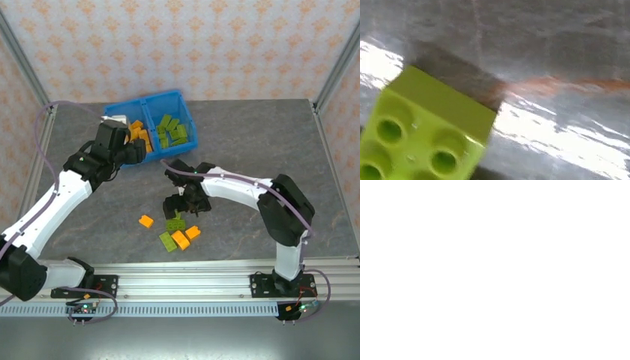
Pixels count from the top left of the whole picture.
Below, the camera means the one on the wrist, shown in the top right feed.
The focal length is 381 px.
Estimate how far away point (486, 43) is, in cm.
10.9
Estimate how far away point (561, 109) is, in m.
0.11
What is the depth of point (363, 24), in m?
0.12
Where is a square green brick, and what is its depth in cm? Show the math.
Pixel: (425, 144)
Endpoints: (370, 116), (470, 172)
Apparent span = sqrt((470 - 370)**2 + (172 - 116)**2) = 115 px
True span ~ 3.1 cm
Distance from the camera = focal length * true span / apparent span = 381 * 3.1 / 115 = 10.3 cm
